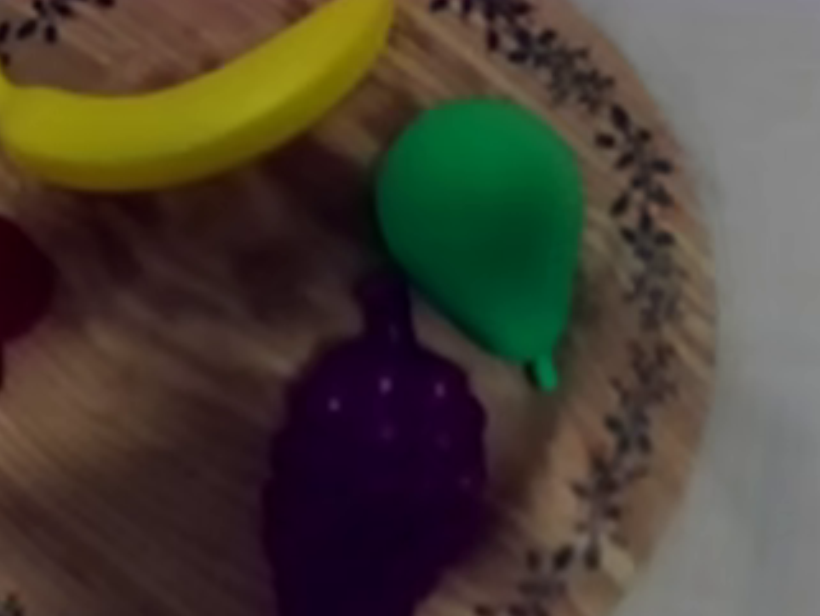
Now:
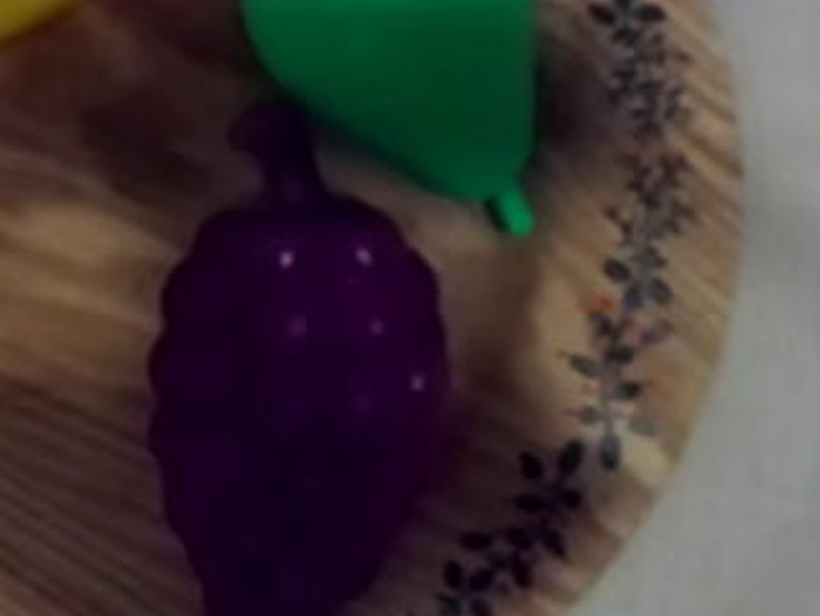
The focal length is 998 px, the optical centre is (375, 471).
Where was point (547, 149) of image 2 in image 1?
[576, 330]
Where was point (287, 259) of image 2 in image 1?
[385, 386]
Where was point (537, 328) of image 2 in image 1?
[551, 460]
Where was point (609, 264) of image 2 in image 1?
[609, 419]
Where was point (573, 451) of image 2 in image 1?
[565, 552]
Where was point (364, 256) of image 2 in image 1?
[439, 390]
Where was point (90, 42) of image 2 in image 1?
[246, 196]
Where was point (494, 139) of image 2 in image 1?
[539, 319]
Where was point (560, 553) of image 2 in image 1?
out of view
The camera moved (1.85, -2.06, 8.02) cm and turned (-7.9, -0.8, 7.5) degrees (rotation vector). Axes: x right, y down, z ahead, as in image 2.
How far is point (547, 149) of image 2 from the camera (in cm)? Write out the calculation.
In image 1: (576, 330)
Lens distortion: too large to triangulate
Estimated depth ≈ 22.3 cm
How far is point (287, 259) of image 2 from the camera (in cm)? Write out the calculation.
In image 1: (385, 386)
Lens distortion: small
Without the rotation = (385, 386) rotated by (7.9, 0.8, -7.5) degrees = (379, 244)
Disparity in x = 379 - 287 = 92 px
Pixels from centre = 379 - 375 = 4 px
Depth = (focal length * move right - pixels from centre * move ahead) / disparity = (998 * 1.85 - 4 * 8.02) / 92 = (1846.3 - 32.08) / 92 = 1814.22 / 92 = 19.7 cm
